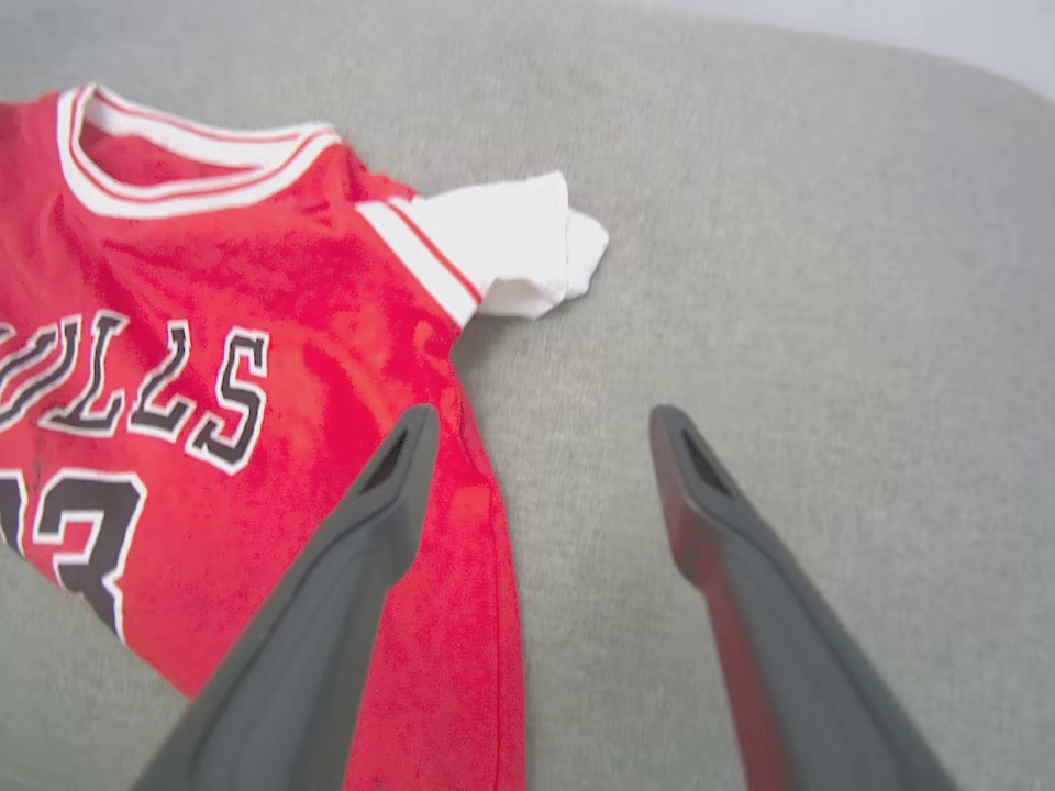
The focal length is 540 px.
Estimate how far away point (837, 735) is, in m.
0.056
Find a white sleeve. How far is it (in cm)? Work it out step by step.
Position in the image: (495, 243)
Edge pixels: (477, 186), (498, 314)
Size in the image = sqrt((498 - 477)^2 + (314 - 186)^2) = 130 px
Real size ≈ 5.5 cm
Distance = focal length * real size / size in the image = 540 * 5.5 / 130 = 22.8 cm
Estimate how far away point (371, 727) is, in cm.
19.0
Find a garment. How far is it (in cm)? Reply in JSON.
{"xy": [157, 303], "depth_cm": 23.8}
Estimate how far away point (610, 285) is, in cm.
25.6
